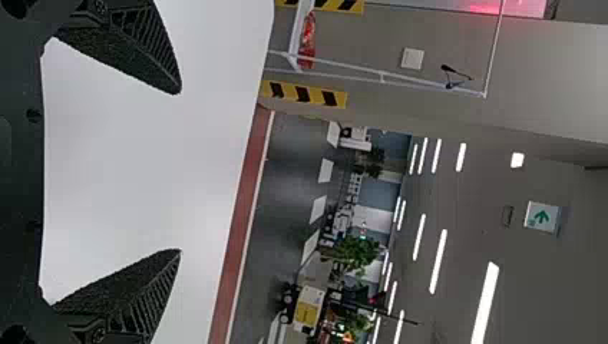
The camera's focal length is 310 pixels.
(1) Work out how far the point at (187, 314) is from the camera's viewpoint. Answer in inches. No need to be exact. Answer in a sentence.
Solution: From the lens, the point at (187, 314) is about 21 in away.
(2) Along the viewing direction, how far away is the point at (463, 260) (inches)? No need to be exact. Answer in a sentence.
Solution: Along the camera's viewing axis, the point at (463, 260) is 187 in out.
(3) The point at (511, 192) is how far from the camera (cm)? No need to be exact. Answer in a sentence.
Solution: Seen from the camera, the point at (511, 192) lies at a depth of 366 cm.
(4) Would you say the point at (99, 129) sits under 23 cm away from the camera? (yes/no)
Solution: no
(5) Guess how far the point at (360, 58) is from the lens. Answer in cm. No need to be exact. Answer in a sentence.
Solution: Relative to the camera, the point at (360, 58) sits at a depth of 204 cm.
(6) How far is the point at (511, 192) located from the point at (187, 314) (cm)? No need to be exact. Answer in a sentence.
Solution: The estimated distance from the point at (187, 314) to the point at (511, 192) is 411 cm.
